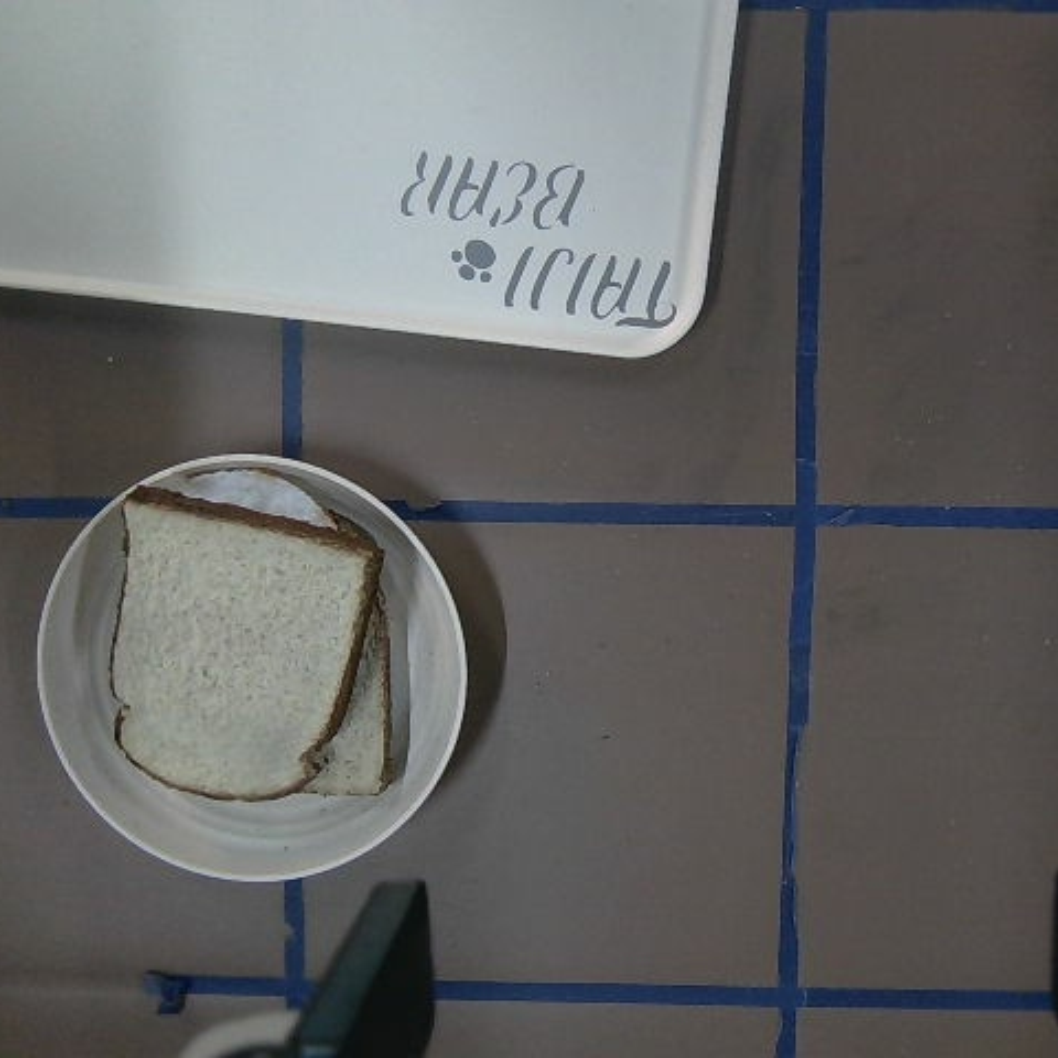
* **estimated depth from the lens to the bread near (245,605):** 45 cm.
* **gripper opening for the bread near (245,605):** 10 cm.
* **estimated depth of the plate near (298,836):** 49 cm.
